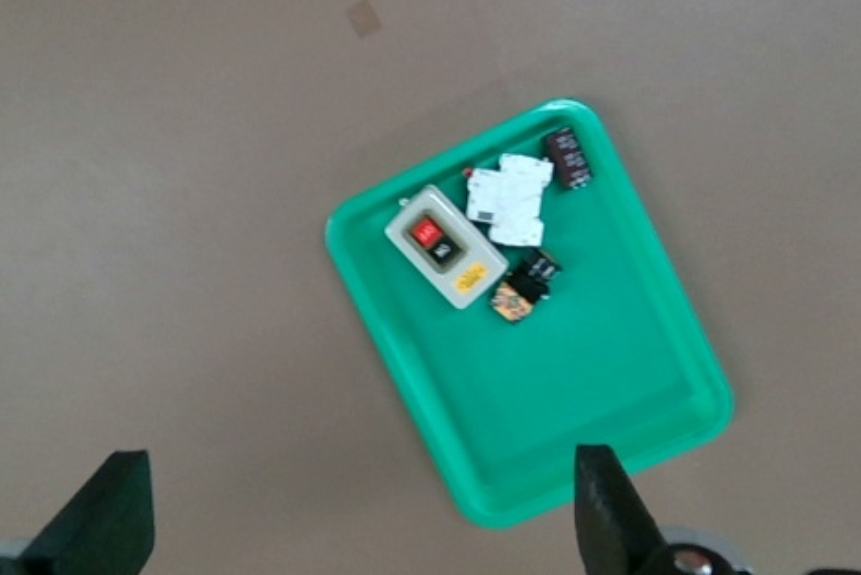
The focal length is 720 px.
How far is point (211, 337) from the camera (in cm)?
68.4
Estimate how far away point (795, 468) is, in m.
0.648
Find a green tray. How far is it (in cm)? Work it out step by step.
Pixel: (614, 367)
Opposite edges: (398, 385), (664, 251)
Size in pixels = √((664 - 398)² + (385 - 251)²) = 298 px
Physical size ≈ 26.5 cm
Distance = focal length · physical size / size in pixels = 720 · 26.5 / 298 = 64.0 cm
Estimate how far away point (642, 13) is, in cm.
62.5
